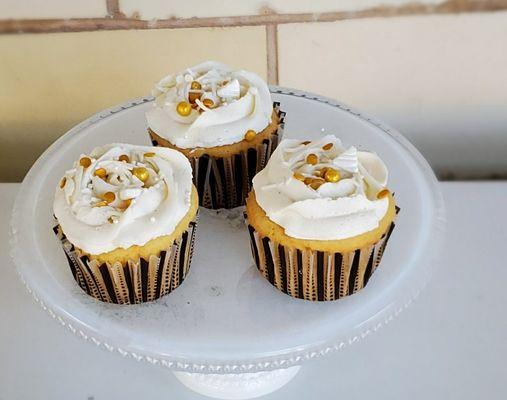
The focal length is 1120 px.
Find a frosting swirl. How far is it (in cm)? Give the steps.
Location: (123, 196)
Endpoints: (56, 217), (191, 174)
Size in pixels = sqrt((191 - 56)**2 + (217 - 174)**2) = 142 px
True size ~ 6.6 cm
Distance from the camera = focal length * true size / size in pixels = 1120 * 6.6 / 142 = 52.1 cm
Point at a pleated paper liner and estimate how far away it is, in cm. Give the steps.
Location: (316, 267)
Endpoints: (256, 265), (374, 271)
Size in pixels = sqrt((374 - 256)**2 + (271 - 265)**2) = 118 px
True size ~ 5.6 cm
Distance from the camera = focal length * true size / size in pixels = 1120 * 5.6 / 118 = 53.2 cm
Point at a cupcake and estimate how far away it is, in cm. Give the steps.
Location: (320, 217)
Endpoints: (306, 299), (334, 137)
Size in pixels = sqrt((334 - 306)**2 + (299 - 137)**2) = 164 px
True size ~ 7.7 cm
Distance from the camera = focal length * true size / size in pixels = 1120 * 7.7 / 164 = 52.6 cm
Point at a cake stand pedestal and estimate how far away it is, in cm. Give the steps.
Location: (224, 276)
Endpoints: (23, 279), (440, 249)
Size in pixels = sqrt((440 - 23)**2 + (279 - 249)**2) = 418 px
True size ~ 20.0 cm
Distance from the camera = focal length * true size / size in pixels = 1120 * 20.0 / 418 = 53.6 cm
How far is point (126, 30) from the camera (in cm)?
69.0
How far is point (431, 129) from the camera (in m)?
0.735
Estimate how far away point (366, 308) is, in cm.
52.1
